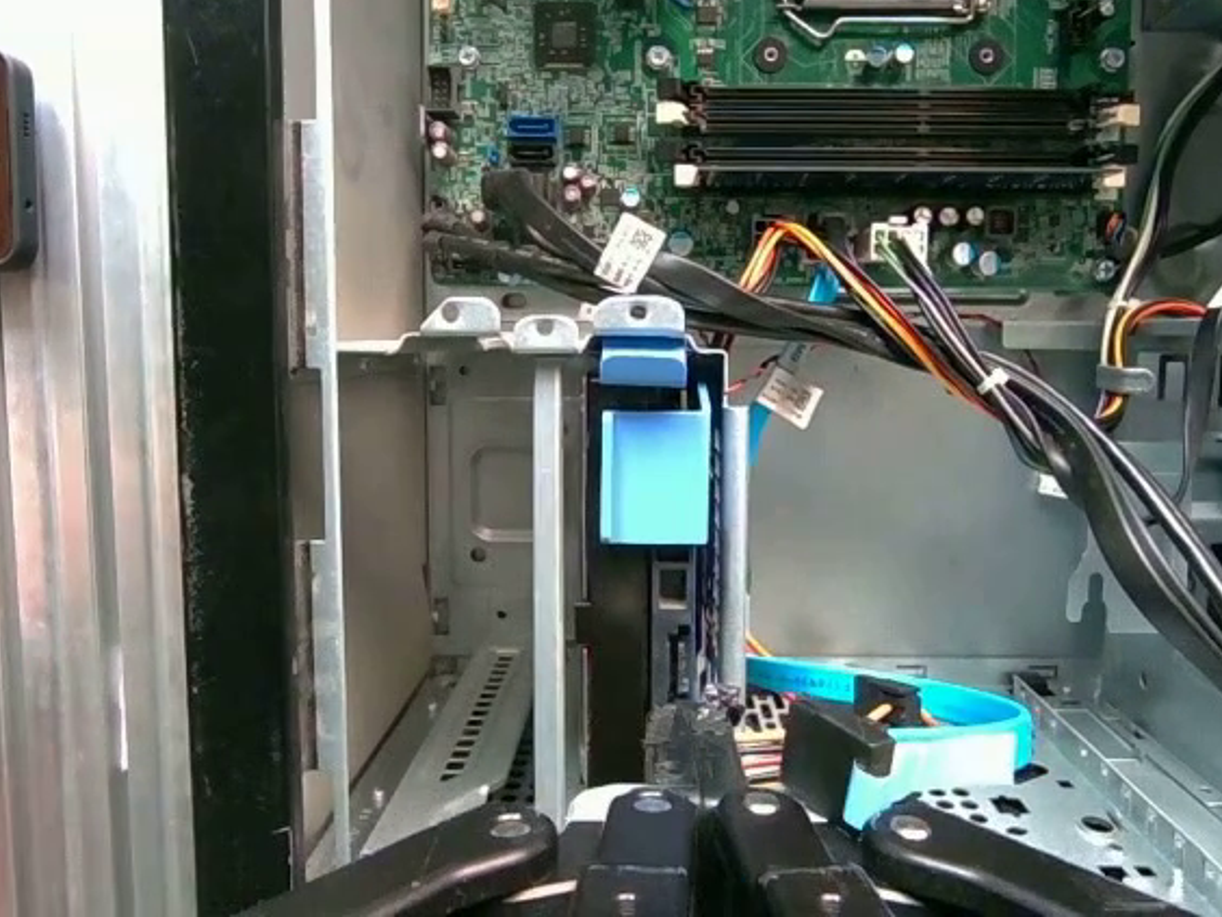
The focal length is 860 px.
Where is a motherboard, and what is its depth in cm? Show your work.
Pixel: (716, 59)
Endpoints: (427, 87), (1127, 87)
Size in pixels = 1127 − 427 = 700 px
Real size ≈ 24.1 cm
Depth = focal length × real size ÷ size in pixels = 860 × 24.1 ÷ 700 = 29.6 cm
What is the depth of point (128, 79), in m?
0.32
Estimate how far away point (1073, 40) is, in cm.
29.0
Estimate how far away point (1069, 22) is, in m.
0.29
